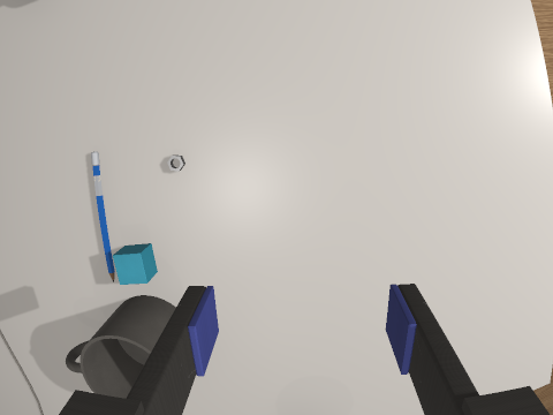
[request] From the camera, how far is the nut at (181, 163)? Tell me briefly.
[reply] About 31.4 cm.
[request] How far does the camera sit from the spot at (285, 238)? Tell me briefly.
[reply] About 33.2 cm from the camera.
[request] What is the direct line distance between the mug at (116, 356) and the block at (135, 264)? Tell me briefly.
[reply] My estimate is 11.5 cm.
[request] Report the depth value at the spot at (529, 152). Tell me briefly.
[reply] Depth: 30.3 cm.
[request] Camera distance of the spot at (385, 414)? Tell me briefly.
[reply] Roughly 37.3 cm from the viewpoint.
[request] Could you check which is nearer to the camera, the spot at (513, 57) or the mug at (116, 356)? Tell me briefly.
[reply] I'd say the spot at (513, 57).
[request] depth from camera for the block at (135, 264)
Tell me briefly.
[reply] It's roughly 31.4 cm from the lens.
